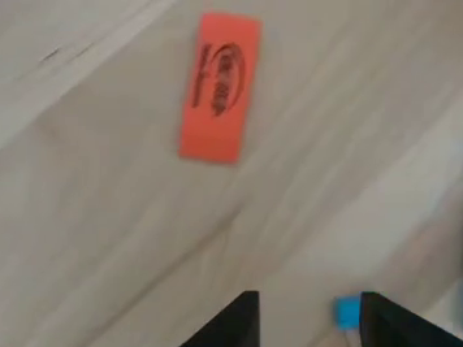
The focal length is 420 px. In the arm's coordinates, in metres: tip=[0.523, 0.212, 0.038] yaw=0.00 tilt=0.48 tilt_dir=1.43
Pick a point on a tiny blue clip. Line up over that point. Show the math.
Tiny blue clip: at (347, 312)
Spot straight below the gripper: (290, 302)
Offset right in the image: about 0.019 m
Offset up in the image: about -0.003 m
Image right, in the arm's axes = (cos(yaw), sin(yaw)) = (cos(0.00), sin(0.00)) = (1.000, 0.000)
Image up, in the arm's axes = (-sin(yaw), cos(yaw)) = (0.000, 1.000)
Move = offset right * image right + offset up * image up = 0.019 * (1.000, 0.000) + (-0.003) * (0.000, 1.000) = (0.019, -0.003) m
Target = tip + move = (0.523, 0.212) + (0.019, -0.003) = (0.542, 0.209) m
Length of the move = sqrt(0.019^2 + (-0.003)^2) = 0.019 m
Already lined up (within 0.02 m)? 0.019 < 0.02, so yes
